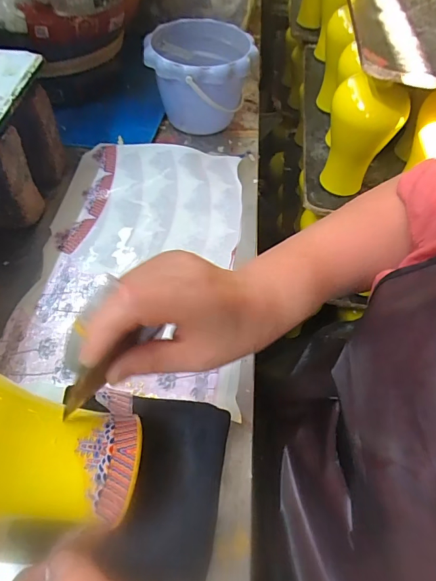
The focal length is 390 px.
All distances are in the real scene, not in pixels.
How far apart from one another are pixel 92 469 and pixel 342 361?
0.582 ft

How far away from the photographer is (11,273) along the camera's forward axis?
17.24 inches

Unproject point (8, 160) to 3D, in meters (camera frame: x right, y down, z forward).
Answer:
(-0.217, -0.135, 0.407)

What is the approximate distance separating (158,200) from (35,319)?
0.713ft

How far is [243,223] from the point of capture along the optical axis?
1.664ft

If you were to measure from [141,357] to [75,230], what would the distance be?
11.98 inches

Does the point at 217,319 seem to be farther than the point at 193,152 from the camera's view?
No

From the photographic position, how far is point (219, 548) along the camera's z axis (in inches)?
12.20

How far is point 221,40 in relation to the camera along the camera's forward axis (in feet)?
1.964

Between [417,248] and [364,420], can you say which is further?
[417,248]

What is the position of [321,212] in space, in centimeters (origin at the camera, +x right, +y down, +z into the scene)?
(17.2, -13.0, 65.3)

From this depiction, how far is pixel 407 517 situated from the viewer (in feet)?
0.649

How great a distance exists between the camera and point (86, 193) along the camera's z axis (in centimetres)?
52.0

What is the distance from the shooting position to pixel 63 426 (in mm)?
235

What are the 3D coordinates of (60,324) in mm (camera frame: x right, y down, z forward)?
(-161, 34, 402)

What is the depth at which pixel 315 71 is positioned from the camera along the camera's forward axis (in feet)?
3.216

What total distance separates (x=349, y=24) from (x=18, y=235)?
682 millimetres

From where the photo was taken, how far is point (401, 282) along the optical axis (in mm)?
265

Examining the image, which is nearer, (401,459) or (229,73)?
(401,459)

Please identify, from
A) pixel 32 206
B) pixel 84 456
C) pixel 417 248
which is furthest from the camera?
pixel 32 206

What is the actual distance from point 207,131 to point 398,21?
11.93 inches

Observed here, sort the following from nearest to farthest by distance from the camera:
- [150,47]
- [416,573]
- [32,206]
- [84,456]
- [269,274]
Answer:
1. [416,573]
2. [84,456]
3. [269,274]
4. [32,206]
5. [150,47]

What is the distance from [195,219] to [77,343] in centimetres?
32.5
